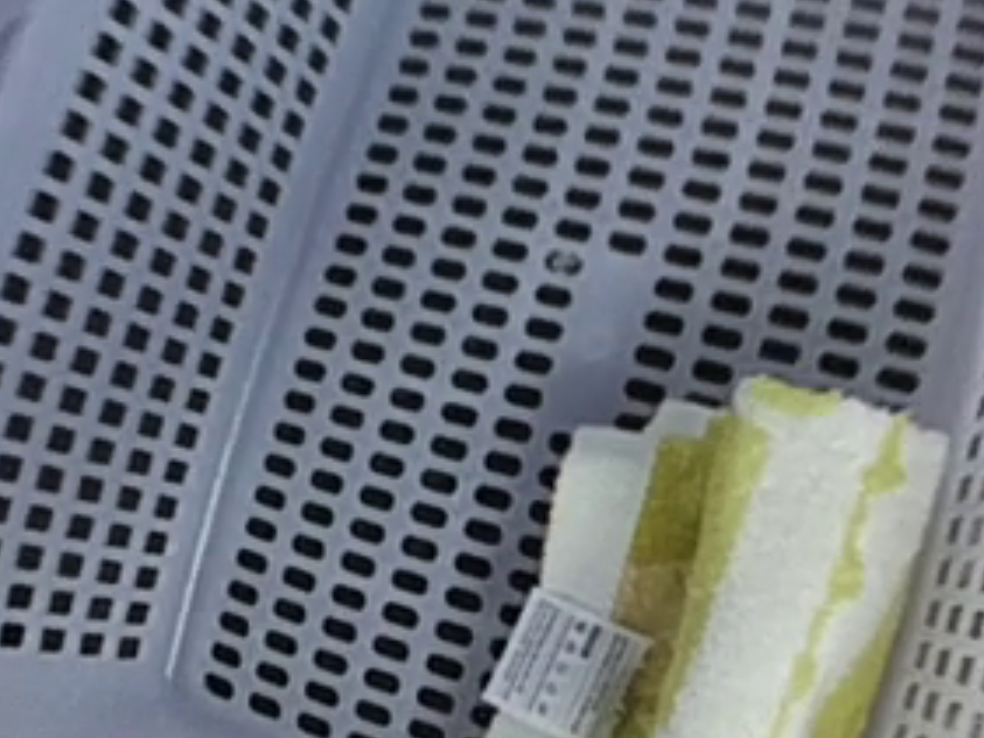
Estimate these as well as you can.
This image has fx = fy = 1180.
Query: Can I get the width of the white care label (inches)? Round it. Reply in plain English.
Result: The width across the white care label works out to 1 inch.
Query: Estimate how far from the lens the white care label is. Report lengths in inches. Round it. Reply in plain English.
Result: The white care label sits 10 inches from the camera.
